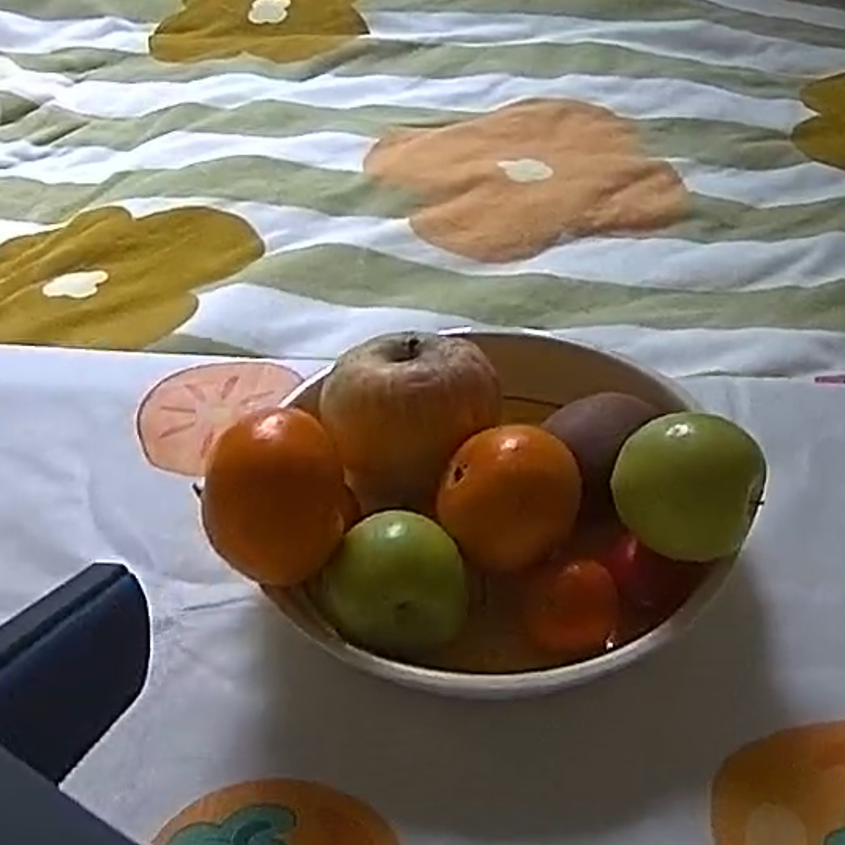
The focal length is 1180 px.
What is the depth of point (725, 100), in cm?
119.2
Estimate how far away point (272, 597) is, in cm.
40.3
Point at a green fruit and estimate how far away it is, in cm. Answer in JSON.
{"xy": [687, 477], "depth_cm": 40.7}
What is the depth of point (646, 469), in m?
0.415
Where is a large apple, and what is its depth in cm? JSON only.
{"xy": [406, 400], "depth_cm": 45.0}
